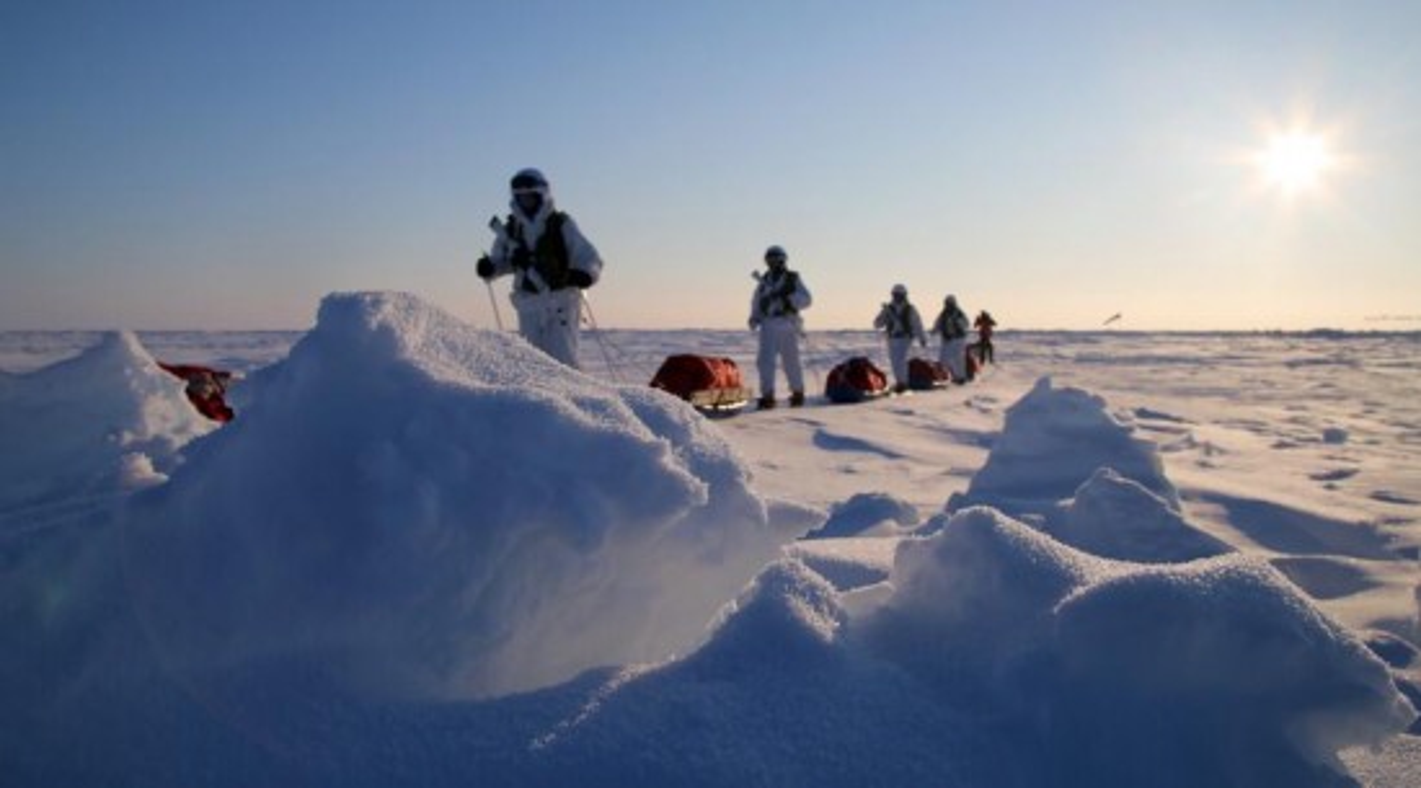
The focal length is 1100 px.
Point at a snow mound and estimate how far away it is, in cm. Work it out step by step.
Position in the image: (443, 518)
Endpoints: (133, 523), (763, 512)
Apparent size = √((763 − 133)² + (523 − 512)²) = 630 px
Real size ≈ 142.6 cm
Depth = focal length × real size / apparent size = 1100 × 142.6 / 630 = 249.0 cm
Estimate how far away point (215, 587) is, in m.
2.43
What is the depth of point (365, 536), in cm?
242.9
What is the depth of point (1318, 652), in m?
2.43
